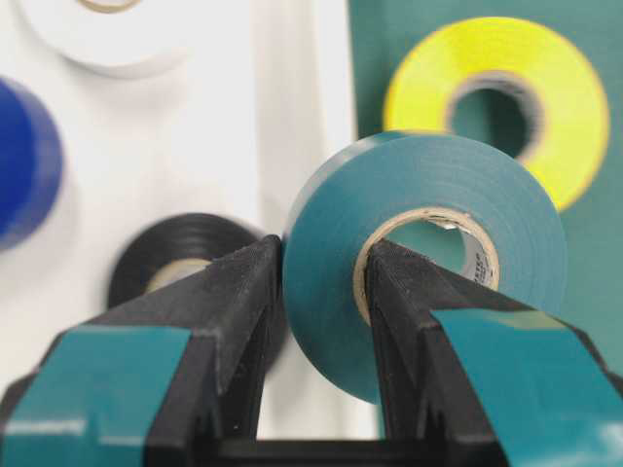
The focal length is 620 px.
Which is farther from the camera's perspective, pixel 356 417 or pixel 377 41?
pixel 377 41

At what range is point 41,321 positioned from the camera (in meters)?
0.25

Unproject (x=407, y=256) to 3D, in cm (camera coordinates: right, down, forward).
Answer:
(2.1, 0.5, 12.2)

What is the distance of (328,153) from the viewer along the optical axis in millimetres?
198

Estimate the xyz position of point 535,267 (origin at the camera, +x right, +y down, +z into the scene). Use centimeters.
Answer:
(5.3, 0.8, 13.8)

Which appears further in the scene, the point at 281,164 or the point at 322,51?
the point at 281,164

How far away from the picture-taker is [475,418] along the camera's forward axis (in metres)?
0.07

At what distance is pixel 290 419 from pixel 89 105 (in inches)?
5.76

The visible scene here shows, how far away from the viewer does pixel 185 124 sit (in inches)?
9.50

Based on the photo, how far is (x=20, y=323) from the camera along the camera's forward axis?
9.79 inches

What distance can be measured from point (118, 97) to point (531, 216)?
171mm

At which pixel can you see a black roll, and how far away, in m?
[180, 263], 0.222 m

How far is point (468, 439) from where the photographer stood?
6.6cm

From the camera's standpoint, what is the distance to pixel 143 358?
8.3cm

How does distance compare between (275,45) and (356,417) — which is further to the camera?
(275,45)

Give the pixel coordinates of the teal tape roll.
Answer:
(428, 254)

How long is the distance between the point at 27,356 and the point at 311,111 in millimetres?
149

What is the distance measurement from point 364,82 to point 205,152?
67mm

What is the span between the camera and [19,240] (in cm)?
24.0
